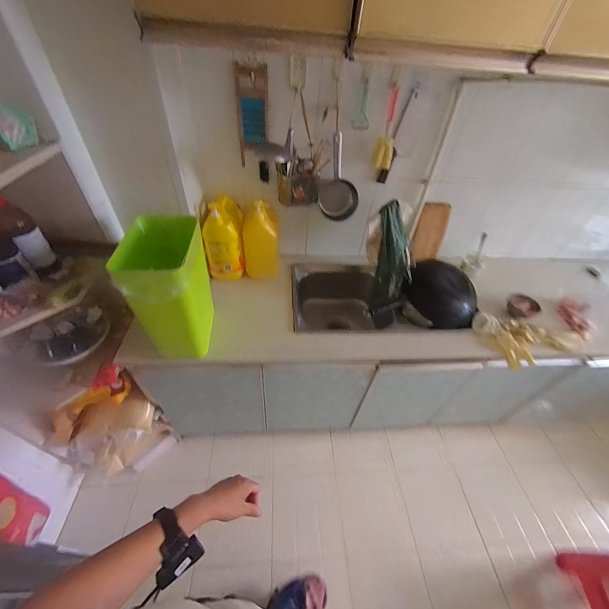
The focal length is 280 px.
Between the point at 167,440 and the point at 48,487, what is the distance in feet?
1.388

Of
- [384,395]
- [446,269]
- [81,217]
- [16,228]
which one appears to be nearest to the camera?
[16,228]

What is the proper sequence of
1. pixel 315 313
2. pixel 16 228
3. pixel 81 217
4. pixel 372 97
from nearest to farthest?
pixel 16 228
pixel 81 217
pixel 372 97
pixel 315 313

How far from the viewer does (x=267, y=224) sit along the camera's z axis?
0.993m

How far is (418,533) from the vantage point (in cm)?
122.0

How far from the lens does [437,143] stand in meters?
0.971

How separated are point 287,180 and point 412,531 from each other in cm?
153.2

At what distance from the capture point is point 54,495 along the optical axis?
110.2 cm

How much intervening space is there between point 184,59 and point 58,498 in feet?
5.342

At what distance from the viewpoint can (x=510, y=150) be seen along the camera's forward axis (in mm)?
1045

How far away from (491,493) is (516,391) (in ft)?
1.663

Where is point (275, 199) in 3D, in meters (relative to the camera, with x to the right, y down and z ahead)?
(-0.113, -0.402, 1.071)

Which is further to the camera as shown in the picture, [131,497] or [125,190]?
[131,497]

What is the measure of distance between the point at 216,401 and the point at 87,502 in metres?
0.698

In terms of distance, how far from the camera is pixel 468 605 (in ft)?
3.561

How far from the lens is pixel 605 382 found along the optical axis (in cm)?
162.4

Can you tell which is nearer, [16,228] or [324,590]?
[16,228]

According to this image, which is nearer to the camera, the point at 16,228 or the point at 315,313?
the point at 16,228

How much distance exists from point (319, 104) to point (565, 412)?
2.265 metres

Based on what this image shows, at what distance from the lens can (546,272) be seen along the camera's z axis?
138.0cm

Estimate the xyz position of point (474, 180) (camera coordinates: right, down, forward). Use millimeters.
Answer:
(672, -491, 1101)

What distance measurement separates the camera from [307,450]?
4.540ft

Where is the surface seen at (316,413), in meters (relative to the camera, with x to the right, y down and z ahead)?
(0.053, 0.494, 1.259)
